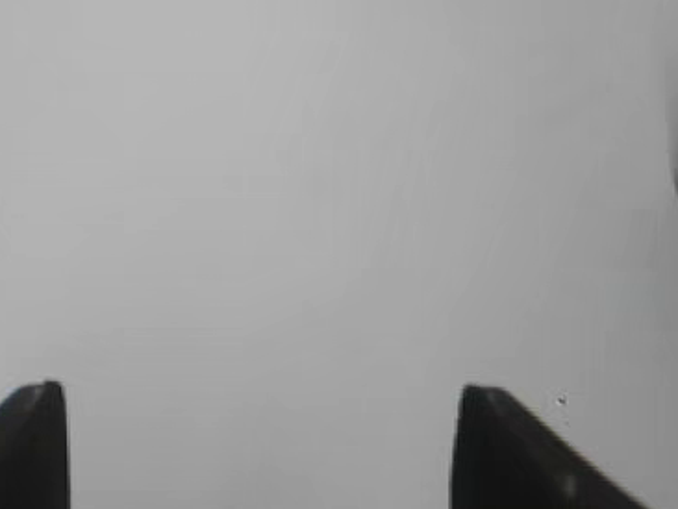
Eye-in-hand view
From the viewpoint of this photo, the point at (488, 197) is 48.4 cm away.
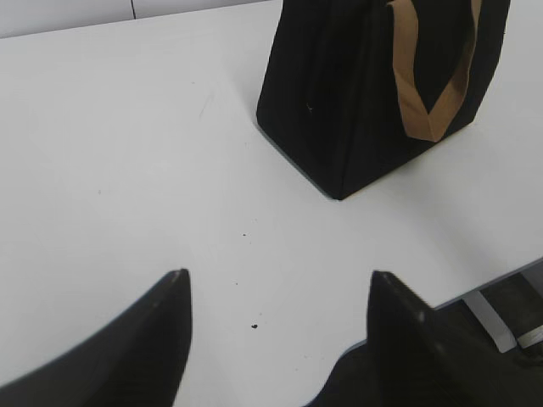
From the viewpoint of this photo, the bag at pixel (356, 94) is 37.0 cm away.
